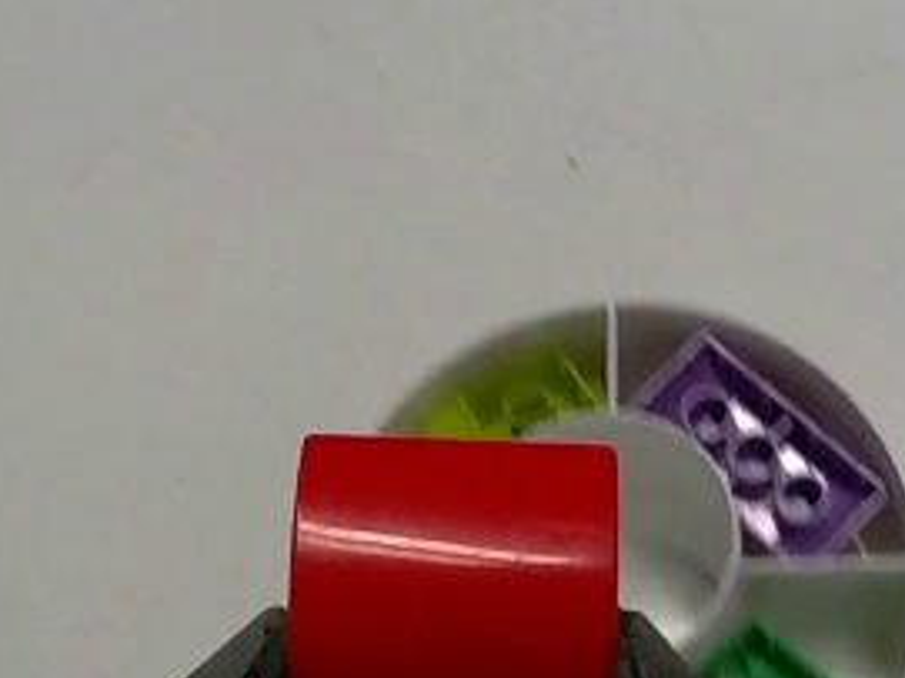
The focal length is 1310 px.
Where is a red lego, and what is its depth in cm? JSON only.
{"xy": [455, 619], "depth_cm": 12.6}
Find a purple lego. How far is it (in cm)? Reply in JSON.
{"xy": [803, 492], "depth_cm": 33.1}
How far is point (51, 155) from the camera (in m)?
0.520
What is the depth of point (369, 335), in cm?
46.3
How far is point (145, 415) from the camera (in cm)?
46.8
